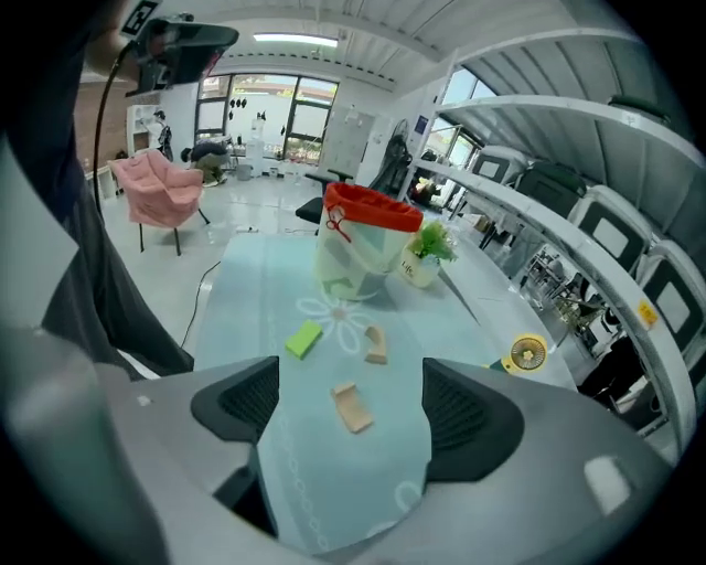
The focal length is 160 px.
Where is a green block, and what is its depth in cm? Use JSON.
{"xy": [302, 340], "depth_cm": 23.7}
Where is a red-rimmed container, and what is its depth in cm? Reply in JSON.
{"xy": [370, 237], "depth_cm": 25.0}
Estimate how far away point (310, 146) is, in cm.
323.7
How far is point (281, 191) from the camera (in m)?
2.64
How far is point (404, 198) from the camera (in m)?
1.20
